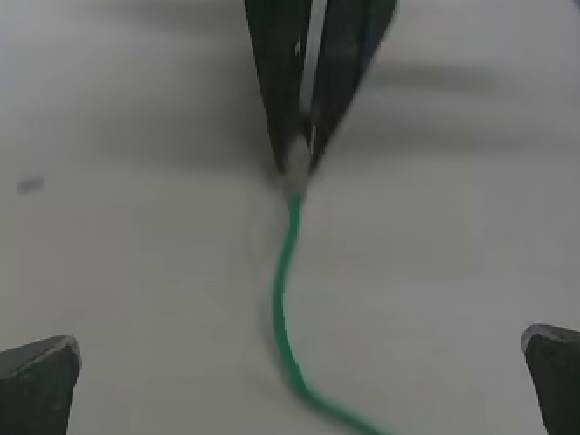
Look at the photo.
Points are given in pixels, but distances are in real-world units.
Going straight from the point at (103,196) to the point at (320,315) covers 6 cm.
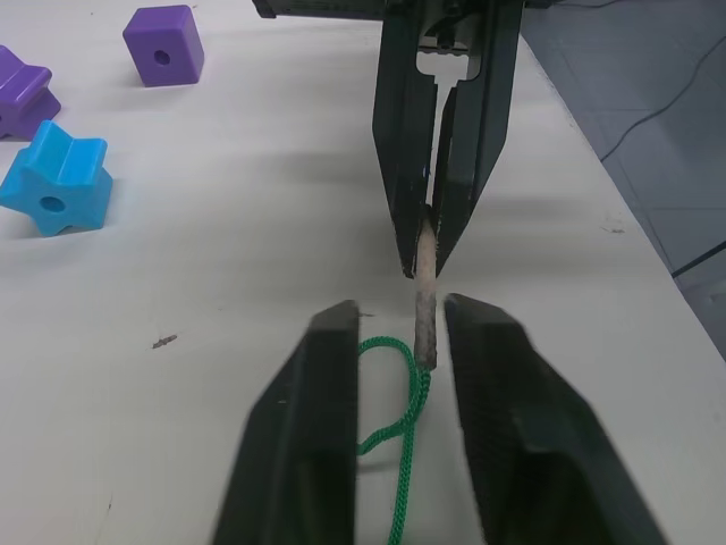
Going straight from the point at (160,302) to the point at (161,116) covers 12 cm.
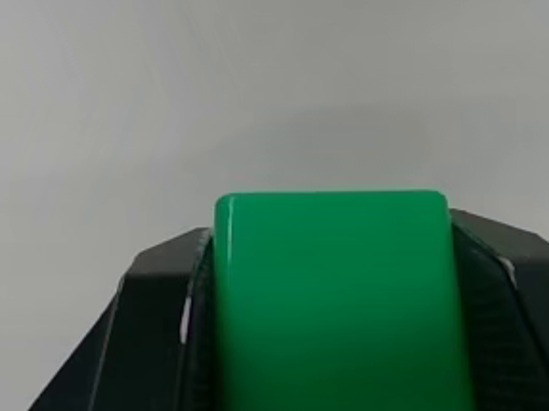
Going straight from the bright green plastic cube at (335,308) to the point at (270,60) covers 6 cm.
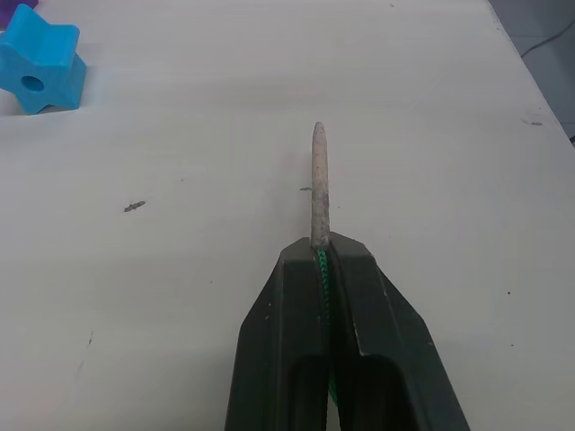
Going straight from the point at (270,193) to the point at (307,253) covers 5 cm.
